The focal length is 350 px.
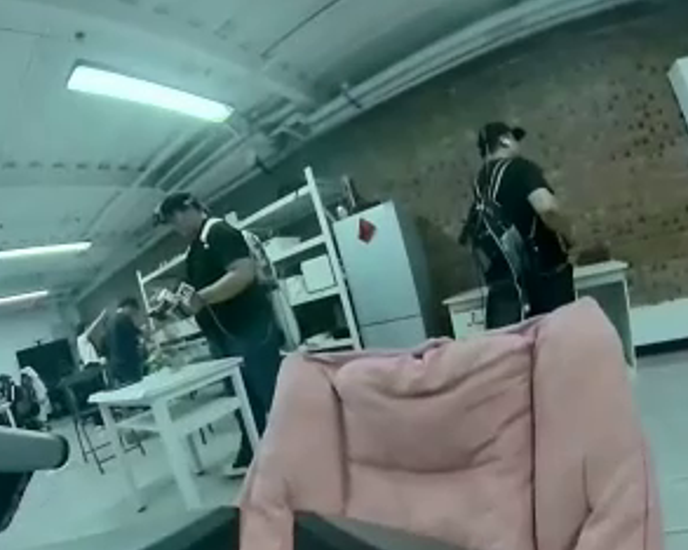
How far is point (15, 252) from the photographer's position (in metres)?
3.13

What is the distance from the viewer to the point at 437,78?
2996 mm

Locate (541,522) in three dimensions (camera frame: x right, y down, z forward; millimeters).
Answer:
(314, 351, 432)

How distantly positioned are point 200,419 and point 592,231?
2997 mm

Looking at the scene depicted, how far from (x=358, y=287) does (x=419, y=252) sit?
57.8 centimetres

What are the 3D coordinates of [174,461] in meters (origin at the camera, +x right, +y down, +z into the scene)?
(-0.740, 0.829, 1.308)

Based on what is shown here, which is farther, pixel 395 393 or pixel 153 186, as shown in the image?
pixel 153 186

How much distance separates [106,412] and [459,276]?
285.4cm

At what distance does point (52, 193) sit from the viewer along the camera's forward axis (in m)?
3.08

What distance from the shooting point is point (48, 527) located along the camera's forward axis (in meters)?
1.41

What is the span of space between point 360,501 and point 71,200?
4.49 metres

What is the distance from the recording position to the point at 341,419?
26.15 inches

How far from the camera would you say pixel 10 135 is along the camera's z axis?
6.629 feet

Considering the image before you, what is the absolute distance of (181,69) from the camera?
2.38m

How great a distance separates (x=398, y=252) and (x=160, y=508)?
7.780 ft

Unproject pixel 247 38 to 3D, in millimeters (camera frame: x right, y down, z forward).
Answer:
(-633, -1768, 2372)

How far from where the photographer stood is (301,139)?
136.23 inches

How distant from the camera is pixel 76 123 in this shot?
2351mm

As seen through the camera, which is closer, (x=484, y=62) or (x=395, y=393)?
(x=395, y=393)

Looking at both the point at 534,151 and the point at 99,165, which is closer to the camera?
the point at 534,151

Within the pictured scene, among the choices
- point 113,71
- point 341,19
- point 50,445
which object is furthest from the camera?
point 341,19

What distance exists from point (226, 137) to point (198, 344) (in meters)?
2.24

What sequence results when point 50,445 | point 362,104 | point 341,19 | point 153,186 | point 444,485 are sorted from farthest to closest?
point 153,186 > point 362,104 > point 341,19 > point 444,485 > point 50,445
